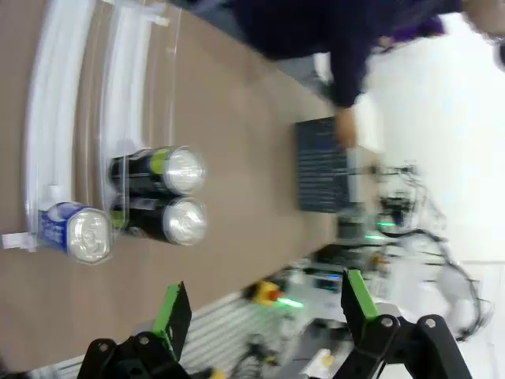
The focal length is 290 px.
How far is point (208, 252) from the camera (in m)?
0.552
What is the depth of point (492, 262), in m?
2.682
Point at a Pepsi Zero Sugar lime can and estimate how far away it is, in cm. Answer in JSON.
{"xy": [176, 220], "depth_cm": 30.3}
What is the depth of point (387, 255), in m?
2.616
